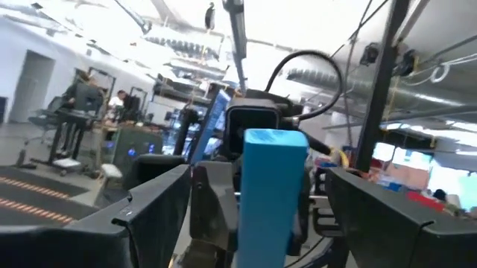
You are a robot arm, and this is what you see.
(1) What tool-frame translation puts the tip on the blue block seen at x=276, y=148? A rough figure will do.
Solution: It's 0 centimetres right, 2 centimetres up and 1 centimetre back.
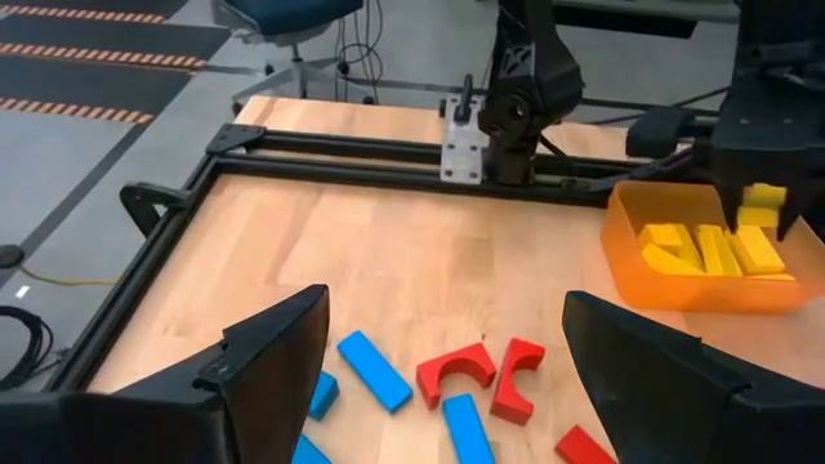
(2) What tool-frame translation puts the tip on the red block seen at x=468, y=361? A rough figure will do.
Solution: It's 3 centimetres right, 16 centimetres down and 20 centimetres forward.
